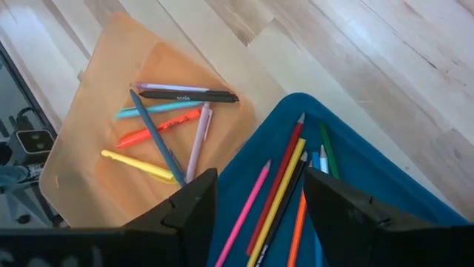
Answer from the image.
Distance from the jaw tips to the orange tray at (99, 192) along the approach axis? Report lengths in m.
=> 0.213 m
On which side, left or right, of the fingers is the orange pen at (134, 137)?
=> left
Would moving the gripper 0.07 m in its pointing direction leave it still before the blue tray at (369, 171)? Return a boolean.
=> true
Which way, and how far, should the hand shift sideways to be centered on the orange tray at (99, 192)? Report lengths in m.
=> left by 0.220 m
Test item: indicate whether the blue tray at (369, 171) is located left or right of the gripper.
=> right
